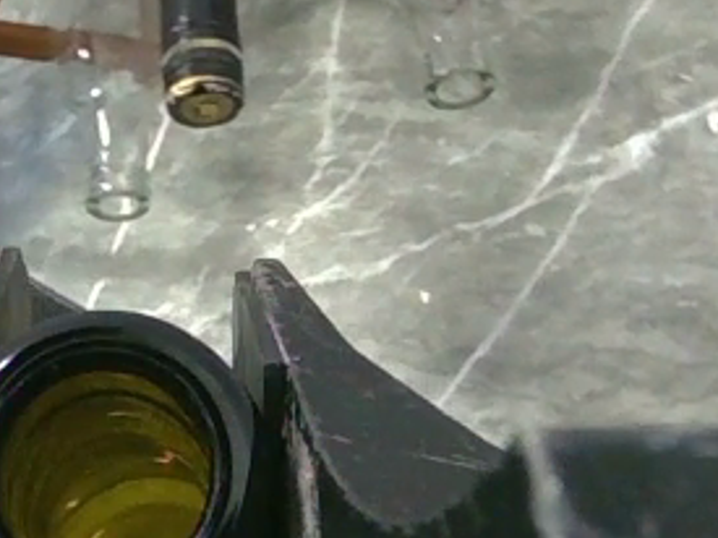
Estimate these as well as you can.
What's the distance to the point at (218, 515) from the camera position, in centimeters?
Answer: approx. 10.8 centimeters
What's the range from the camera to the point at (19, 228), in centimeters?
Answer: approx. 58.6 centimeters
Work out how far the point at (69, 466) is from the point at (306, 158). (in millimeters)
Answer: approx. 436 millimeters
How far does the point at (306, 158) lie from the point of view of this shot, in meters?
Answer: approx. 0.548 meters
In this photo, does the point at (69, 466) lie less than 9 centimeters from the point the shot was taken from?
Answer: no
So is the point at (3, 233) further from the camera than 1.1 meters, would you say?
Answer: no
